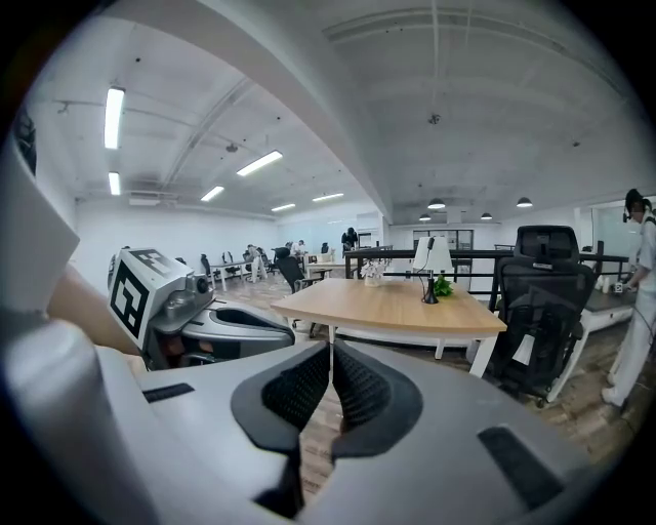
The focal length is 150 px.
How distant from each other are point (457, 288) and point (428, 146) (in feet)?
13.860

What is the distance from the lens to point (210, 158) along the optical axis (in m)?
3.236

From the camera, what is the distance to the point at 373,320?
702mm

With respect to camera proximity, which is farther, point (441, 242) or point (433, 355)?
point (433, 355)

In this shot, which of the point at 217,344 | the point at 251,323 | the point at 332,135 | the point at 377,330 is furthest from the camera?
the point at 332,135

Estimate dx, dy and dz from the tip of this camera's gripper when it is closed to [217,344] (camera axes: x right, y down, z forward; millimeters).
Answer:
(-104, 26, 17)

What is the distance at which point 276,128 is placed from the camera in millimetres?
2700

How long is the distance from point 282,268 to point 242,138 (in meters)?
3.490

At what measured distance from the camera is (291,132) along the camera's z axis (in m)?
2.906

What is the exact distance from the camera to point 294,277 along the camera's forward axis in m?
2.162

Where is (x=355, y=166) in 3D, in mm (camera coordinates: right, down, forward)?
(361, -1445, 2063)

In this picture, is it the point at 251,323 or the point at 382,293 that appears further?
the point at 382,293

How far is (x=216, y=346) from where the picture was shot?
0.407ft

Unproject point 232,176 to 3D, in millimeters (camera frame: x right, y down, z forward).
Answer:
(-3431, -3049, 4469)

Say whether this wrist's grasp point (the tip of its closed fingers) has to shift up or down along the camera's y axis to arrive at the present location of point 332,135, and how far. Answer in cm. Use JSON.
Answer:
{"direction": "up", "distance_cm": 139.0}

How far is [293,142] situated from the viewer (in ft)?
10.648

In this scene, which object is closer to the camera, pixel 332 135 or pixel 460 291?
pixel 460 291

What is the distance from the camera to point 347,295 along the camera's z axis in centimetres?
108.7

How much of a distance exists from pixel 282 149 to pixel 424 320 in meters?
4.709

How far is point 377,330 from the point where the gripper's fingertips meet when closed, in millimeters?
687

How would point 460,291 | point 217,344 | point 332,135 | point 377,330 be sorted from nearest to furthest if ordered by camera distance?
point 217,344, point 377,330, point 460,291, point 332,135

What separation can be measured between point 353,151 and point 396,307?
72.59 inches

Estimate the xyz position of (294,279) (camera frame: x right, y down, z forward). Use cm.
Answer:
(-50.3, 21.1, 213.3)

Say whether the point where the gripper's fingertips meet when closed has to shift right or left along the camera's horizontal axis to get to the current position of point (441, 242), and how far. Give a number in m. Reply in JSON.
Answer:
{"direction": "right", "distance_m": 0.605}

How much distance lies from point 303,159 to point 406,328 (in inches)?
196.59

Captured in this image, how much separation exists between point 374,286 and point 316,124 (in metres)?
1.567

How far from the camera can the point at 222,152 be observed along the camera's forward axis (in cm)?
313.0
